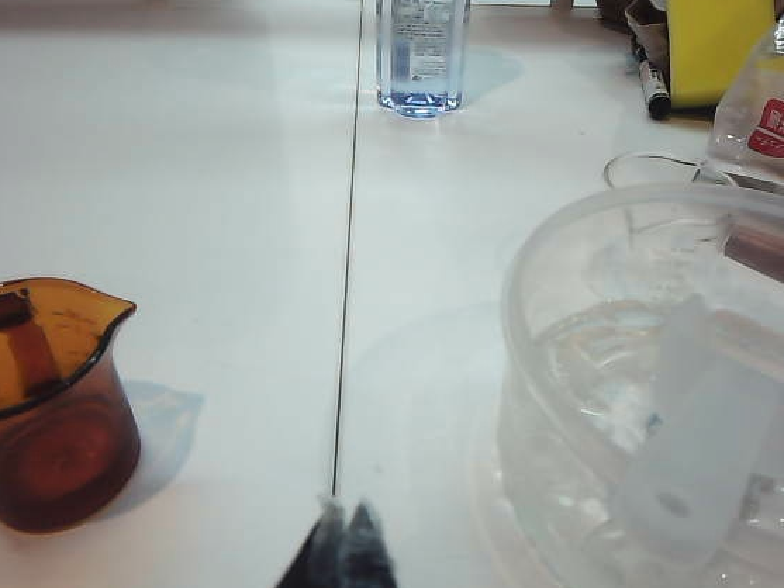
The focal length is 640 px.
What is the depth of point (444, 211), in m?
0.36
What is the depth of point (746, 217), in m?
0.27
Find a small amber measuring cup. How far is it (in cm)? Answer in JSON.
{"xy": [37, 403], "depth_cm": 16.9}
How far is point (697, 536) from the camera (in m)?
0.12
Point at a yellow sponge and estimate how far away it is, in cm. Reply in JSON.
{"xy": [718, 26], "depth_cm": 44.8}
